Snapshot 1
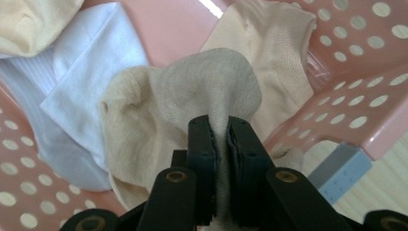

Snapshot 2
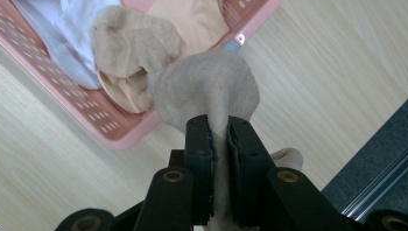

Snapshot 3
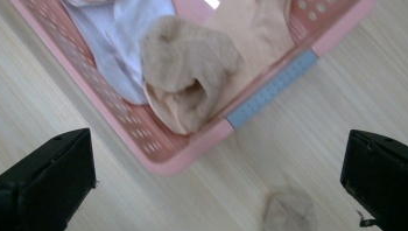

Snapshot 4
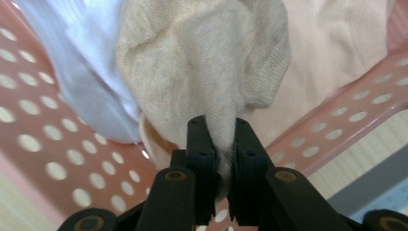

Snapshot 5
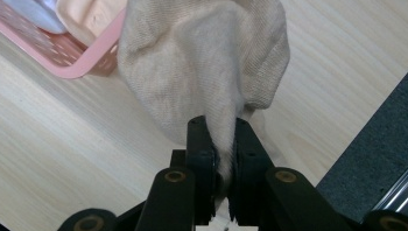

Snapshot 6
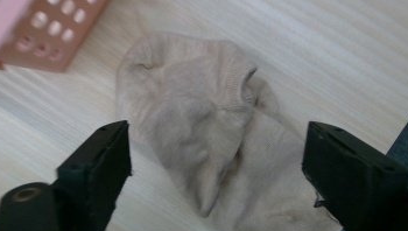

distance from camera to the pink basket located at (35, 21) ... 12.7 cm
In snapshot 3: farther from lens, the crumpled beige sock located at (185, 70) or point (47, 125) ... Point (47, 125)
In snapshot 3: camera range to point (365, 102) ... 26.8 cm
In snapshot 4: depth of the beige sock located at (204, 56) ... 9.4 cm
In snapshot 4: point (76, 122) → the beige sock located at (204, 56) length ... 8.4 cm
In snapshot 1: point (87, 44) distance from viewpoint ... 16.4 cm
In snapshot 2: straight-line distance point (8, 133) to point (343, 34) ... 42.1 cm
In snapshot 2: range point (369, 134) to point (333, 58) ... 11.4 cm
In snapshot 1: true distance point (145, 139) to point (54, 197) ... 6.3 cm
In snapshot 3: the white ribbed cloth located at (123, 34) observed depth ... 23.2 cm
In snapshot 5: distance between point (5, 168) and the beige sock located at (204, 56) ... 26.1 cm
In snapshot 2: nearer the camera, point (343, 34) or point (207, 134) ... Point (207, 134)
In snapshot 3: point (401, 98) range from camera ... 26.9 cm
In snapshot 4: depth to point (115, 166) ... 14.0 cm
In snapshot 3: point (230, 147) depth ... 26.0 cm
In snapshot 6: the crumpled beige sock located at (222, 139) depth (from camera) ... 17.8 cm
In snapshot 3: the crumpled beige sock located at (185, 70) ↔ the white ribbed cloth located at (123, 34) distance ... 6.9 cm
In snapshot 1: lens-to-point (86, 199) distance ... 16.7 cm
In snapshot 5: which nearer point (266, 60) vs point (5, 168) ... Point (266, 60)
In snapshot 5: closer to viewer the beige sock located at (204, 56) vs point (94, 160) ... The beige sock located at (204, 56)
